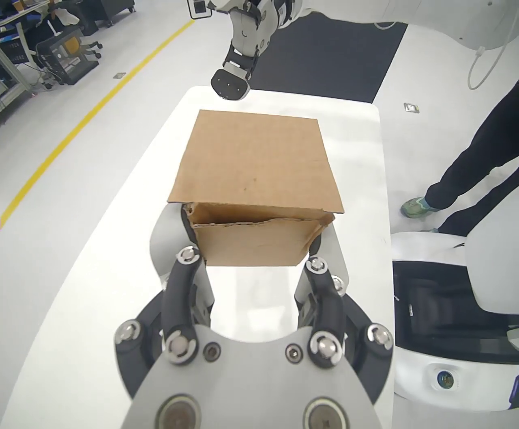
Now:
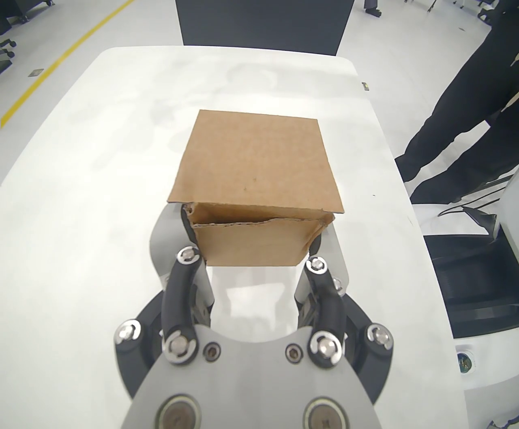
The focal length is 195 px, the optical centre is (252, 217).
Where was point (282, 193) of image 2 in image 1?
moved
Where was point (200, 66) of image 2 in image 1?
[257, 108]
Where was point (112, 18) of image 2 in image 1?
[185, 30]
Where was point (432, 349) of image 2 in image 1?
[375, 322]
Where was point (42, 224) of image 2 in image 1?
[154, 207]
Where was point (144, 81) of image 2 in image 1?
hidden
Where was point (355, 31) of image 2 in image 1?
[415, 51]
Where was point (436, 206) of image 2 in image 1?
[454, 238]
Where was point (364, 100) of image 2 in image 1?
[378, 145]
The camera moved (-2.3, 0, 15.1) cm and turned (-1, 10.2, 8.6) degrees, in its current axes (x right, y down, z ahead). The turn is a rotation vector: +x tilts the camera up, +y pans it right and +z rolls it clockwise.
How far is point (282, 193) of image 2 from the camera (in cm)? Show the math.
Same point in image 1: it moved, so can't triangulate
Depth ≈ 9.1 cm
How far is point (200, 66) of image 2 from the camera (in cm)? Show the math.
Same point in image 1: (257, 108)
Lens distortion: too large to triangulate
Depth ≈ 39.7 cm
